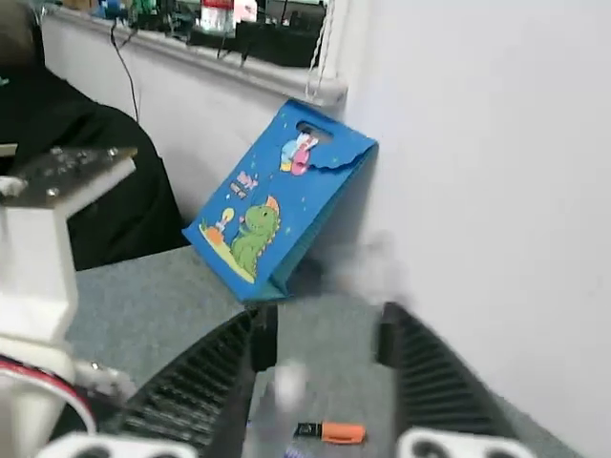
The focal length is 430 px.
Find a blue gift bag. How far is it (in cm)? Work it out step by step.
Location: (277, 205)
Edges: (224, 281), (326, 115)
Apparent size = √((326 - 224)² + (281 - 115)²) = 195 px
Actual size ≈ 27.9 cm
Depth = focal length × actual size / apparent size = 430 × 27.9 / 195 = 61.5 cm
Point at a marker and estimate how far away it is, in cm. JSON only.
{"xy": [325, 432], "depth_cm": 40.3}
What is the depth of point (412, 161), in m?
0.529
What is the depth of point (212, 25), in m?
0.872
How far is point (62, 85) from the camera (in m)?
1.699
